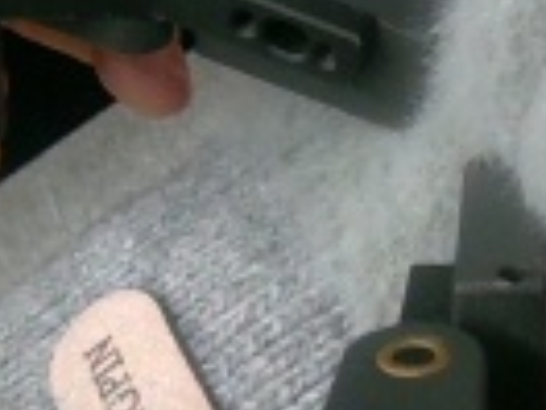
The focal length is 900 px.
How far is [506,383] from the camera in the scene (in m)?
0.074

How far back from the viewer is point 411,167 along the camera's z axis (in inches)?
4.40

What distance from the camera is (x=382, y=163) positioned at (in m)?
0.118

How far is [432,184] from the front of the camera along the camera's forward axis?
10.1cm

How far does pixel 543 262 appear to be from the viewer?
75mm

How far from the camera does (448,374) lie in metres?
0.065

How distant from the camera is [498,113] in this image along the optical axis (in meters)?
0.090
